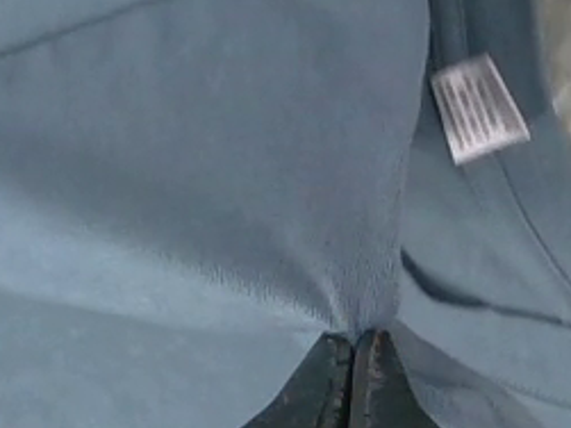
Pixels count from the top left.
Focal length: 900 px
Find the distance between the small white label at pixel (485,121) and the camera.
1) 27.2 centimeters
2) 19.2 centimeters

1)

Edge to edge, how wide is the small white label at pixel (485,121)?
1) 1.2 centimeters
2) 2.2 centimeters

2)

